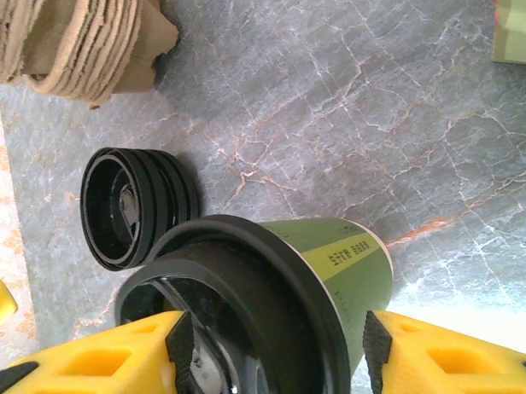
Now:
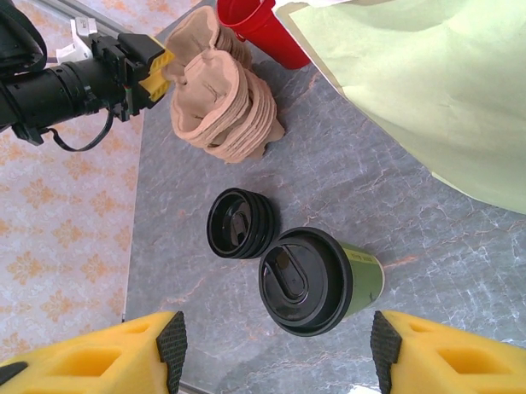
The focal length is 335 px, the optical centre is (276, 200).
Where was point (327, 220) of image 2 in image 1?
[274, 175]
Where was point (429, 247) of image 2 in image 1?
[475, 198]
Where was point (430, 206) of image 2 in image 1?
[468, 116]
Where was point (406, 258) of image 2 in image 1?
[430, 225]
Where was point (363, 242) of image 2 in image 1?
[343, 205]
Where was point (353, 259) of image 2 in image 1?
[335, 272]
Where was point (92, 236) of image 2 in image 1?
out of view
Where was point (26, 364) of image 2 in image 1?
on the gripper
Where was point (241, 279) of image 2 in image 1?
hidden
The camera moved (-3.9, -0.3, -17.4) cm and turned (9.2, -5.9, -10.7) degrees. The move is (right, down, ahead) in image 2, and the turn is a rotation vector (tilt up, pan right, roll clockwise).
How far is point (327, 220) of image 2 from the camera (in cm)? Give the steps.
In image 1: (274, 175)
Lens distortion: small
Without the rotation = (274, 175) rotated by (-9.2, 5.9, 10.7) degrees = (308, 232)
Disparity in x = 308 - 327 = -19 px
Pixels from centre = 308 - 276 = 32 px
Depth = (focal length × move right - pixels from centre × move ahead) / disparity = (335 × (-3.9) - 32 × (-17.4)) / (-19) = (-1306.5 - (-556.8)) / (-19) = -749.7 / (-19) = 39.5 cm
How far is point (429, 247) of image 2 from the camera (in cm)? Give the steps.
In image 1: (475, 198)
Lens distortion: small
Without the rotation = (475, 198) rotated by (-9.2, 5.9, 10.7) degrees = (521, 298)
Disparity in x = 521 - 429 = 92 px
Pixels from centre = 521 - 276 = 245 px
Depth = (focal length × move right - pixels from centre × move ahead) / disparity = (335 × (-3.9) - 245 × (-17.4)) / 92 = (-1306.5 - (-4263)) / 92 = 2956.5 / 92 = 32.1 cm
